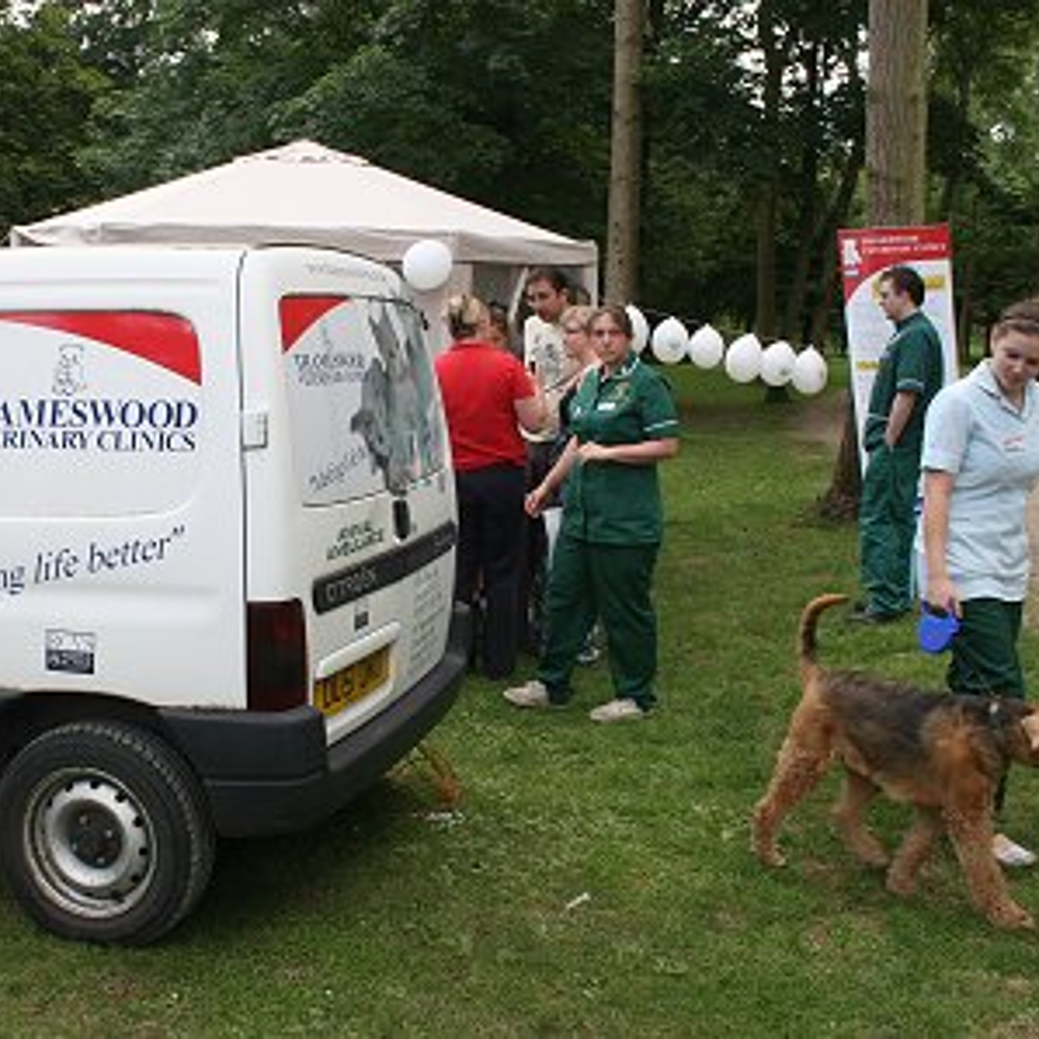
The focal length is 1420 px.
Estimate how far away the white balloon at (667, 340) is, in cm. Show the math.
Edge pixels: (670, 316), (670, 364)
True size ≈ 34.4 cm
Size in the image = 364 - 316 = 48 px
Depth = focal length * true size / size in the image = 1420 * 34.4 / 48 = 1017.7 cm
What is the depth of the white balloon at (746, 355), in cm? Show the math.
Edge pixels: (743, 334), (743, 383)
True size ≈ 34.9 cm
Size in the image = 383 - 334 = 49 px
Depth = focal length * true size / size in the image = 1420 * 34.9 / 49 = 1011.4 cm
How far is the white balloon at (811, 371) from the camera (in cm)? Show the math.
Edge pixels: (810, 346), (810, 395)
True size ≈ 35.0 cm
Size in the image = 395 - 346 = 49 px
Depth = focal length * true size / size in the image = 1420 * 35.0 / 49 = 1014.3 cm
